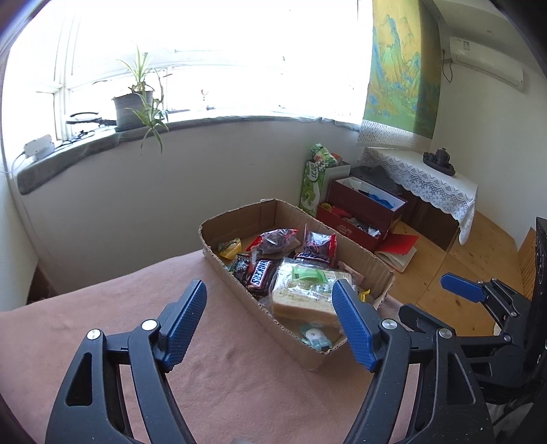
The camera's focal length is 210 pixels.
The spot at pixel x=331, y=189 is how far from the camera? 88.1 centimeters
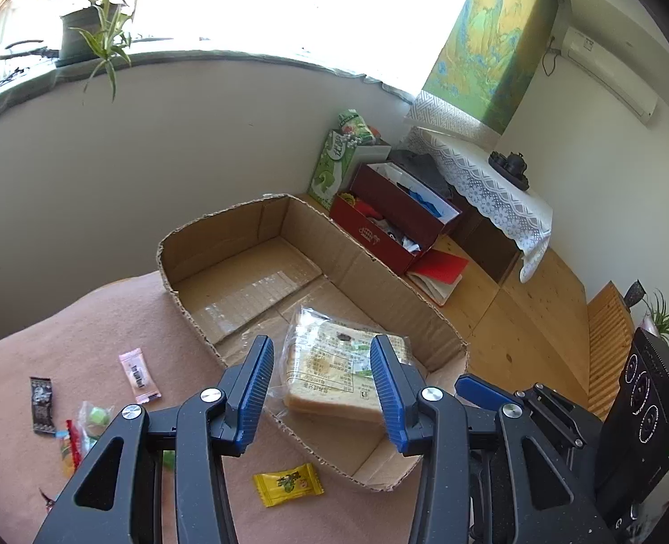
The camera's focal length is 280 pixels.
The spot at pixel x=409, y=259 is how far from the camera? 73.6 centimeters
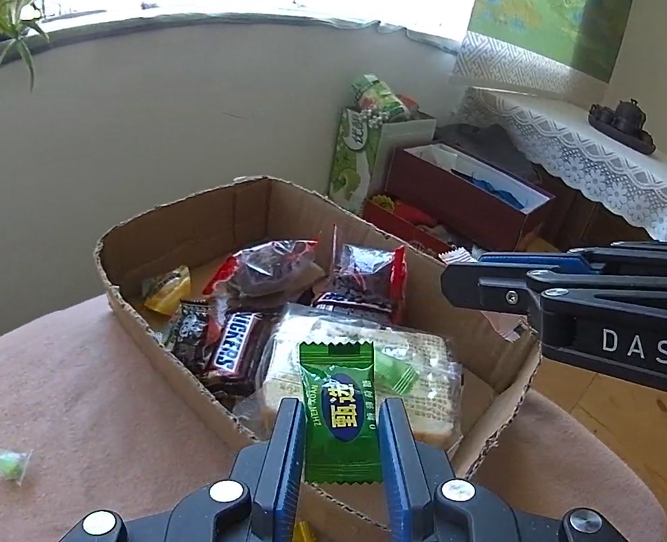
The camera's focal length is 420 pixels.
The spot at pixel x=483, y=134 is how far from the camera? 104.8 centimeters
